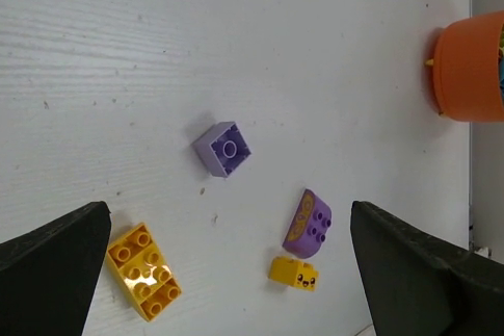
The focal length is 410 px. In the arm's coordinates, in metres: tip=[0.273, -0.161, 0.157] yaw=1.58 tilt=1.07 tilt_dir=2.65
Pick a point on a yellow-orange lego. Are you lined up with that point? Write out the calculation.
Yellow-orange lego: pixel (144, 272)
Spot straight below the gripper: (83, 190)
Offset right in the picture ≈ 0.035 m
Offset up in the picture ≈ -0.056 m
Picture right, in the arm's axes = (cos(yaw), sin(yaw)) = (cos(1.58), sin(1.58)) = (-0.009, 1.000)
Picture up, in the arm's axes = (-sin(yaw), cos(yaw)) = (-1.000, -0.009)
Move = offset right × picture right + offset up × picture up = 0.035 × (-0.009, 1.000) + (-0.056) × (-1.000, -0.009) = (0.056, 0.036) m
New position = tip + move = (0.273, -0.161) + (0.056, 0.036) = (0.329, -0.125) m
Distance to move = √(0.056² + 0.036²) = 0.067 m
Lined up (within 0.02 m)? 0.067 ≥ 0.02, so no
